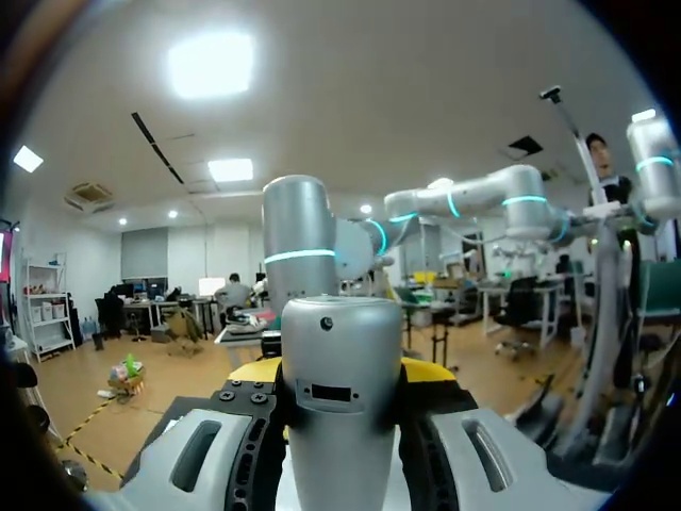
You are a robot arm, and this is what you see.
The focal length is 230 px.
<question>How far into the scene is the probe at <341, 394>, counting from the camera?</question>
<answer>Approx. 69 mm</answer>
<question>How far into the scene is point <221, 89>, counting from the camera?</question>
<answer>Approx. 1191 mm</answer>
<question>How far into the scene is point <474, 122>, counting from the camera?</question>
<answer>Approx. 1807 mm</answer>
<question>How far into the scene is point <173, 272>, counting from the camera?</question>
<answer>Approx. 3860 mm</answer>
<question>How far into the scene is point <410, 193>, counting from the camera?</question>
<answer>Approx. 648 mm</answer>
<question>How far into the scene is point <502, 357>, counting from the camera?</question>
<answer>Approx. 1952 mm</answer>
